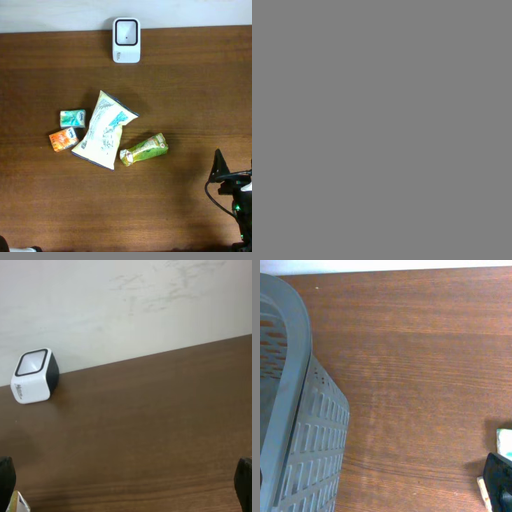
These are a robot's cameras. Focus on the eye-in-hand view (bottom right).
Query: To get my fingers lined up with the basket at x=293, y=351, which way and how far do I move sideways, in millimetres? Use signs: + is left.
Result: 56
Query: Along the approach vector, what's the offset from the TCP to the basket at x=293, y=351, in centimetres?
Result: 8.2
